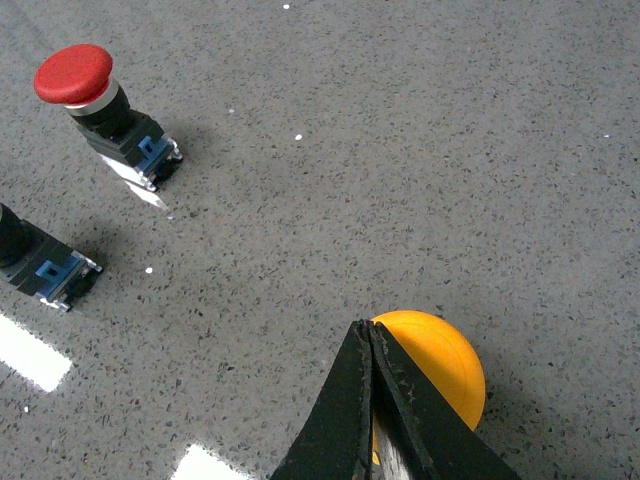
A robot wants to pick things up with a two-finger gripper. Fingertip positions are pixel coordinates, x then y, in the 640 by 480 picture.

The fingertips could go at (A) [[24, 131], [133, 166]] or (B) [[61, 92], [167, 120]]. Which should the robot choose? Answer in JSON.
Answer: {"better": "B", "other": "slips"}

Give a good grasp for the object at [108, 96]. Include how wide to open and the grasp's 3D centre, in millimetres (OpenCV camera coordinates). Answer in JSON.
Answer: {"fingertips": [[55, 145], [153, 83]], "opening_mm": 62, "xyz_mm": [-117, -72, 216]}

